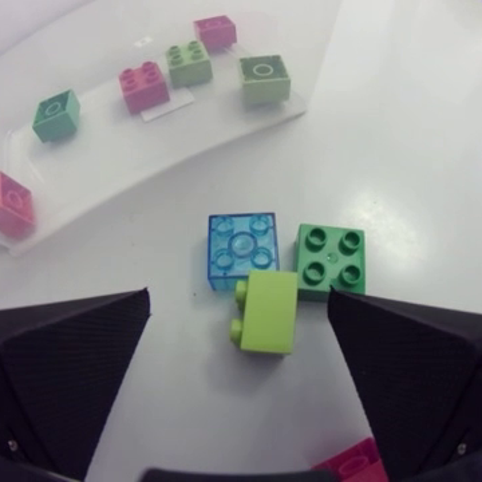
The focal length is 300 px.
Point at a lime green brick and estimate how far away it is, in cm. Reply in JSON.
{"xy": [189, 62], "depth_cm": 11.9}
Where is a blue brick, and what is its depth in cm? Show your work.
Position in the image: (243, 233)
Endpoints: (208, 251), (277, 251)
Size in the image = 277 - 208 = 69 px
Real size ≈ 3.1 cm
Depth = focal length * real size / size in the image = 300 * 3.1 / 69 = 13.5 cm
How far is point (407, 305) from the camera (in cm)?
6.7
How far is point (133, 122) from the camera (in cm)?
13.4
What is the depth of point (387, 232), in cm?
15.3
